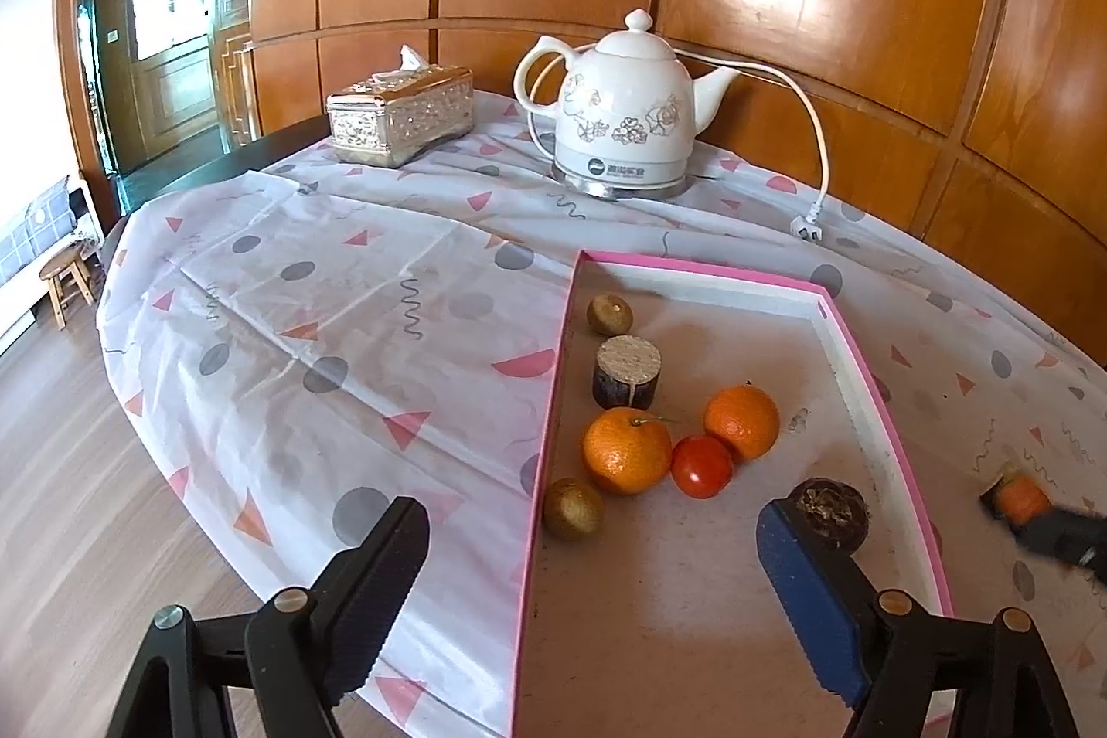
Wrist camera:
### Is a rightward sweep from the image centre the one that risks meeting the tissue box at x=383, y=120?
no

### Would turning the camera right swing it away from or toward the tissue box at x=383, y=120?
away from

